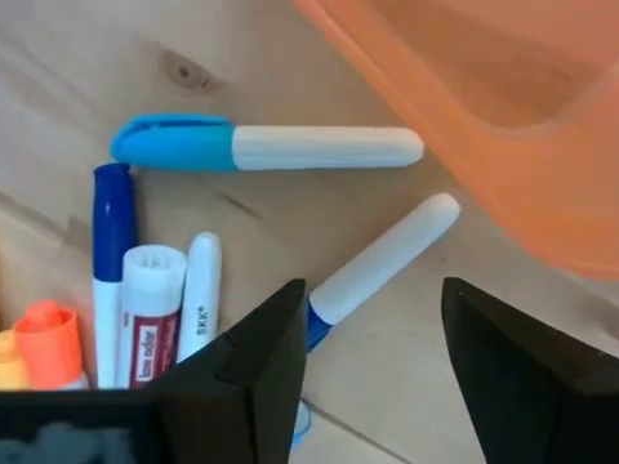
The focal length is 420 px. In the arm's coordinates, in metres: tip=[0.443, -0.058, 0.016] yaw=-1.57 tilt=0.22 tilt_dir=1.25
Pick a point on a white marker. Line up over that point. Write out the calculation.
White marker: pixel (378, 263)
Going straight down, the gripper lands at: (390, 281)
Gap right in the picture ≈ -0.003 m
Gap up in the picture ≈ 0.005 m
Picture right, in the arm's axes = (cos(yaw), sin(yaw)) = (cos(-1.57), sin(-1.57)) = (0.001, -1.000)
Picture up, in the arm's axes = (-sin(yaw), cos(yaw)) = (1.000, 0.001)
Move = gap right × picture right + gap up × picture up = -0.003 × (0.001, -1.000) + 0.005 × (1.000, 0.001) = (0.005, 0.003) m
Goal = tip + move = (0.443, -0.058) + (0.005, 0.003) = (0.448, -0.055) m
Distance to move = √(0.005² + 0.003²) = 0.006 m
Lined up before moving (within 0.02 m)? 0.006 < 0.02, so yes
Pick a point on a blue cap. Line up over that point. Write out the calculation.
Blue cap: pixel (181, 145)
Going straight down, the gripper lands at: (390, 281)
Gap right in the picture ≈ -0.058 m
Gap up in the picture ≈ 0.038 m
Picture right, in the arm's axes = (cos(yaw), sin(yaw)) = (cos(-1.57), sin(-1.57)) = (0.001, -1.000)
Picture up, in the arm's axes = (-sin(yaw), cos(yaw)) = (1.000, 0.001)
Move = gap right × picture right + gap up × picture up = -0.058 × (0.001, -1.000) + 0.038 × (1.000, 0.001) = (0.038, 0.058) m
Goal = tip + move = (0.443, -0.058) + (0.038, 0.058) = (0.481, 0.000) m
Distance to move = √(0.038² + 0.058²) = 0.069 m
Lined up before moving (within 0.02 m)? 0.069 ≥ 0.02, so no
